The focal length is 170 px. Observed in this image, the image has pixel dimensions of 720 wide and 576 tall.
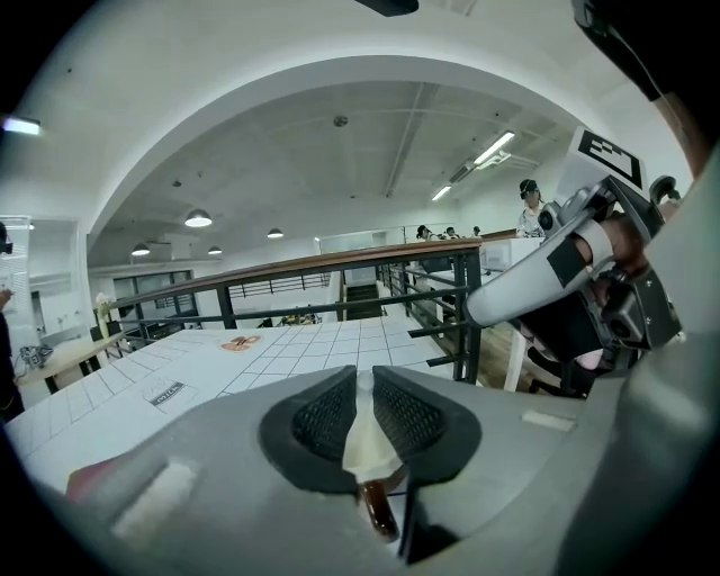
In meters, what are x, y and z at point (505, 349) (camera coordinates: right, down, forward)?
(1.497, 0.678, 1.411)

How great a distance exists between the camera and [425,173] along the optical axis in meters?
4.142

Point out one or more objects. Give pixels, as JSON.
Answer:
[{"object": "small label", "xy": [167, 392]}, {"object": "straw", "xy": [377, 512]}]

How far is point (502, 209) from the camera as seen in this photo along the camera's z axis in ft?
11.877

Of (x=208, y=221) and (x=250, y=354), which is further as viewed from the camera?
(x=208, y=221)

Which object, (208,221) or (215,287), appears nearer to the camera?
(215,287)

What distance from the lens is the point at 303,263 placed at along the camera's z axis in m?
0.704

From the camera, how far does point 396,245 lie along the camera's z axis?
70.8 centimetres

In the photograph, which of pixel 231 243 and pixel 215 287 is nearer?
pixel 215 287

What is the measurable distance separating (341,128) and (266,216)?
3792mm

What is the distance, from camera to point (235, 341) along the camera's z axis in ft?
1.503

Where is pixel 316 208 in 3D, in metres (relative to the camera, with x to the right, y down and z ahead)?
(-1.432, -2.384, 4.978)

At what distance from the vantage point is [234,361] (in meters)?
0.337

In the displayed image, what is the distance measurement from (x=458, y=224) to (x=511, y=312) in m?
6.434

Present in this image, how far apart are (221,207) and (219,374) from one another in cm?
577.7

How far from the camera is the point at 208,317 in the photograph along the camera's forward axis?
762 millimetres

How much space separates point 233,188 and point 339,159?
2.797 m

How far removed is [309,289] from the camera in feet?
17.803
